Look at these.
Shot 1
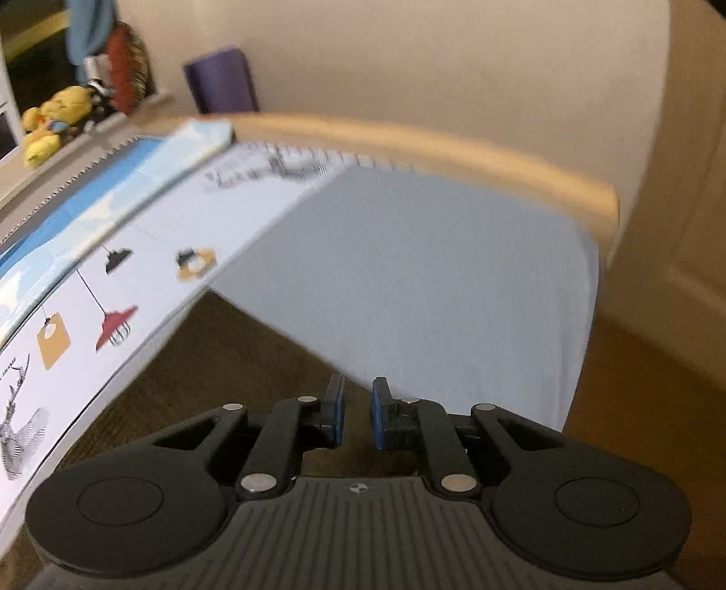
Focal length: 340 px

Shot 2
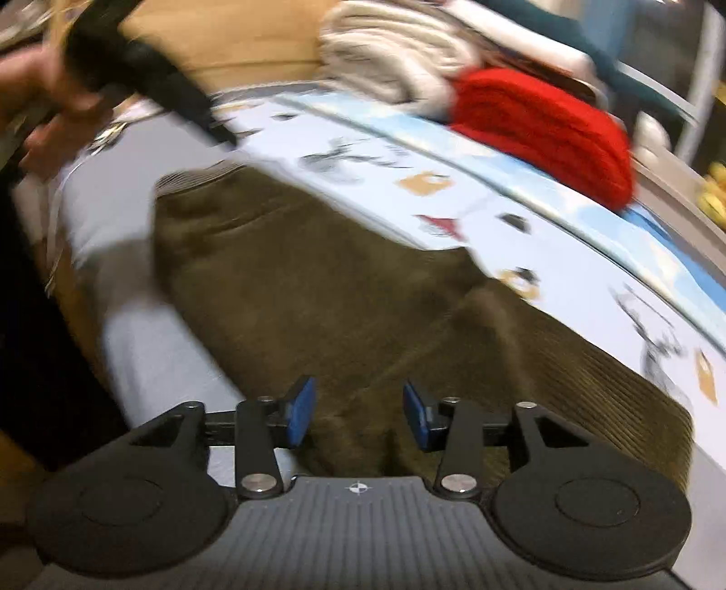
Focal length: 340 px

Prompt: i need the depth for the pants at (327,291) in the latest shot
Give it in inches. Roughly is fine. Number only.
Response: 11

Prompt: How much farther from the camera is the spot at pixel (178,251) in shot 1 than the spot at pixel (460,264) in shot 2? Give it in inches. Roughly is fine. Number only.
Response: 4

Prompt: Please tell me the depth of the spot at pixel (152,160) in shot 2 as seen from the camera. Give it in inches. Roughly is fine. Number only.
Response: 20

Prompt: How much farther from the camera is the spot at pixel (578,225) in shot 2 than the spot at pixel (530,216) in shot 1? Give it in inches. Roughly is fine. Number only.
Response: 7

